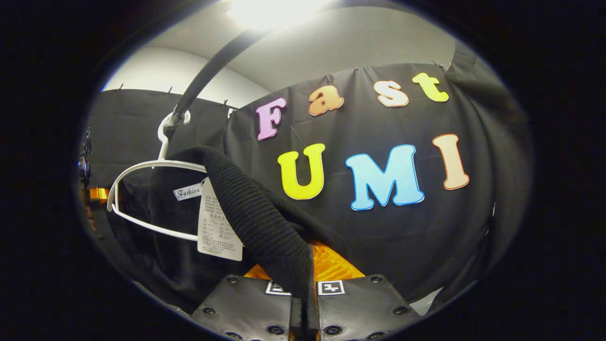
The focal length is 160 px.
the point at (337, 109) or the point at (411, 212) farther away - the point at (337, 109)
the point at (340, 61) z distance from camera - 61.8 in
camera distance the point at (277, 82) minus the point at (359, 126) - 57.3 in
